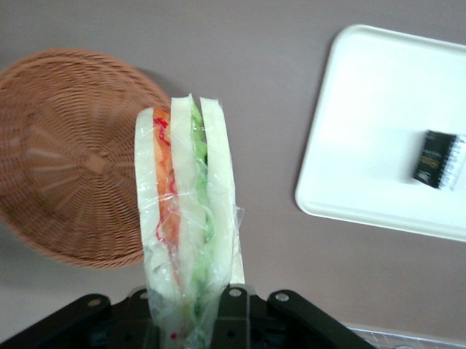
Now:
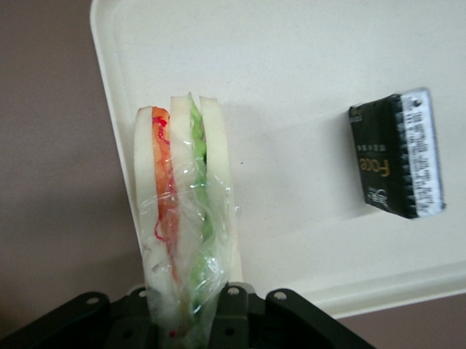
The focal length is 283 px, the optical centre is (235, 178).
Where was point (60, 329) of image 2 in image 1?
on the gripper
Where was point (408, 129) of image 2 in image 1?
[453, 150]
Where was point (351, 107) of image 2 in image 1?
[430, 131]
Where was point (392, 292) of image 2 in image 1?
[403, 225]
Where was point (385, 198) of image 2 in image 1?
[428, 177]
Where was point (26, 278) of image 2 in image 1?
[239, 154]
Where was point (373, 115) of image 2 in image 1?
[440, 139]
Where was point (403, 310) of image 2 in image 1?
[403, 236]
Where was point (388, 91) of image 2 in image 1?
[450, 128]
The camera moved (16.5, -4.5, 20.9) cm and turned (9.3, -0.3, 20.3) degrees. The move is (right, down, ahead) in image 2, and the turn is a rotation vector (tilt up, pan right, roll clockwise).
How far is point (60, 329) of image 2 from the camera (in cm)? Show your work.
In image 1: it moves with the camera, so can't triangulate
Depth ≈ 9.3 cm
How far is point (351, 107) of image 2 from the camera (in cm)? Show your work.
In image 1: (430, 131)
Lens distortion: small
Corrected for the turn = (430, 131) rotated by (-9.3, 0.3, -20.3) degrees = (406, 114)
Parallax in x = 406 - 351 = 55 px
Pixels from centre = 406 - 235 = 171 px
Depth = (focal length · move right - pixels from centre · move ahead) / parallax = (283 · 16.5 - 171 · 20.9) / 55 = (4669.5 - 3573.9) / 55 = 1095.6 / 55 = 19.9 cm
